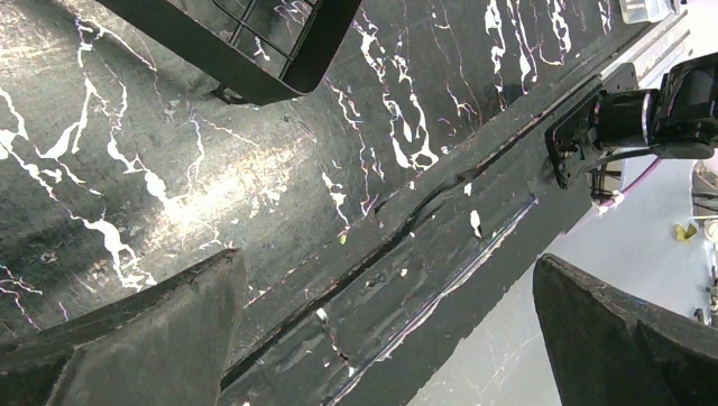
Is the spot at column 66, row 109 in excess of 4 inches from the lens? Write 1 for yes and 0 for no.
1
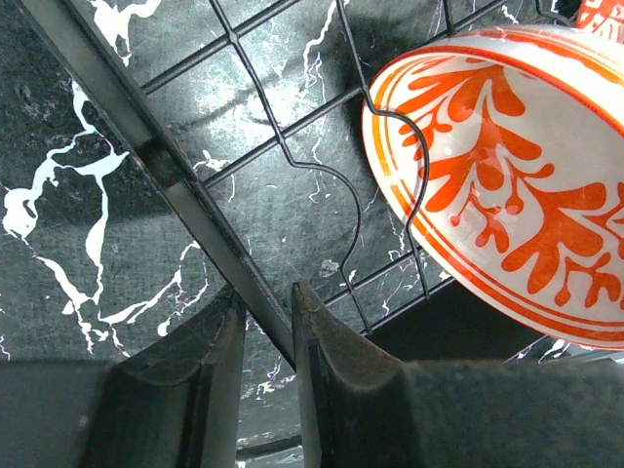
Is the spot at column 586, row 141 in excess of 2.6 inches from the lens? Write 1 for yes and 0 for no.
1
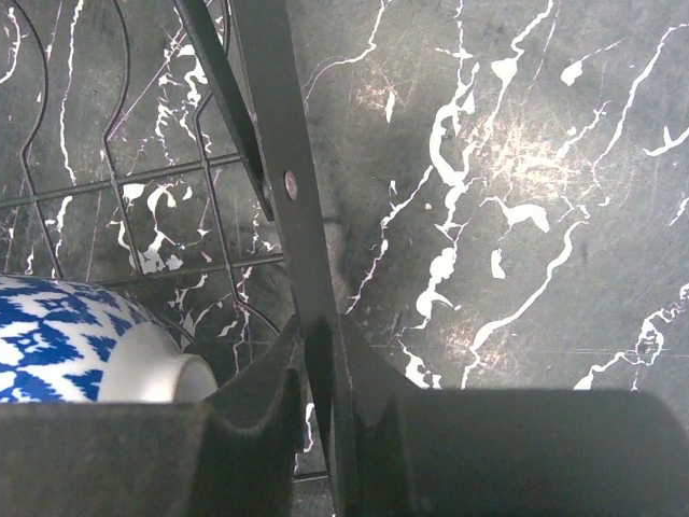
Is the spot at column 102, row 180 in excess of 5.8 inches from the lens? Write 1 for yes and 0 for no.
1
